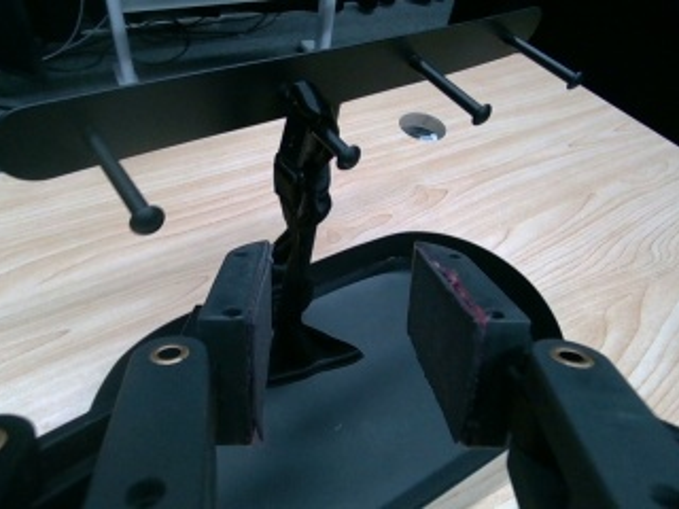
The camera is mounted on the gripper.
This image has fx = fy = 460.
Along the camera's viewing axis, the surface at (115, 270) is 12.5in out.
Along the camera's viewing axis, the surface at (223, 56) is 67.7in out.
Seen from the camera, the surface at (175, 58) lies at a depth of 65.5in.
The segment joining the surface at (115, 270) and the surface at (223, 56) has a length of 63.9in.
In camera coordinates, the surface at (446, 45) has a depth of 7.9in.
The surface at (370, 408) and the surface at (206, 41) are 72.3in apart.
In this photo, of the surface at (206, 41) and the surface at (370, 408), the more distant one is the surface at (206, 41).
